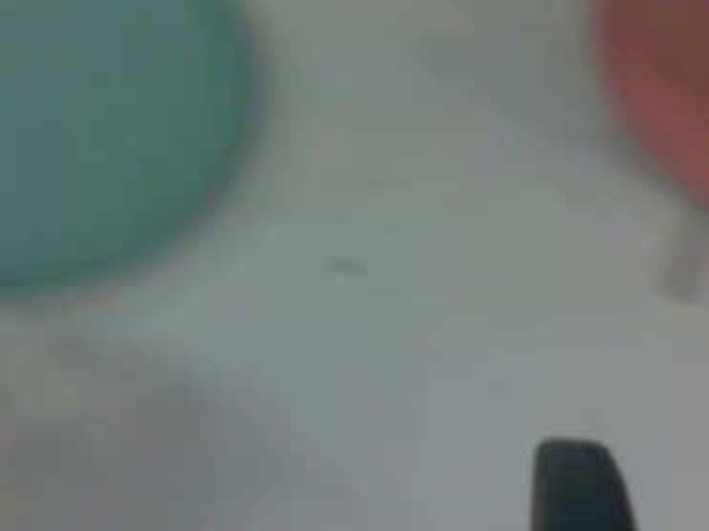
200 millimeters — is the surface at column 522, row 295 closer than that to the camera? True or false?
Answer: False
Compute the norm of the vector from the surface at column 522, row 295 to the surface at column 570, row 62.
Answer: Around 116 millimeters
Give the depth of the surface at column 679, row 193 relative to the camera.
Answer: Around 498 millimeters
